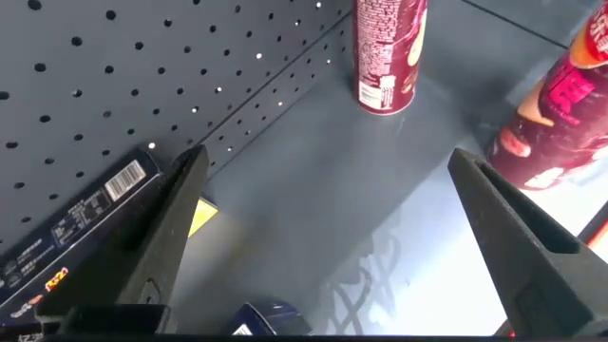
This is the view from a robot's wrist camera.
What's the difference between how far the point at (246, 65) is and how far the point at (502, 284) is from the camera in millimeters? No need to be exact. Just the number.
166
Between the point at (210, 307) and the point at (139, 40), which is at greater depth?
point at (210, 307)
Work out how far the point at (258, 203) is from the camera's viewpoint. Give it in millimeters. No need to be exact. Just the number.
318
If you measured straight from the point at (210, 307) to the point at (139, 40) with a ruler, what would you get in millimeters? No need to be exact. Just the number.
226
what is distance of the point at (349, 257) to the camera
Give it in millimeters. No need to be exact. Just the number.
282
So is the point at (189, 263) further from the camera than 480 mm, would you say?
No
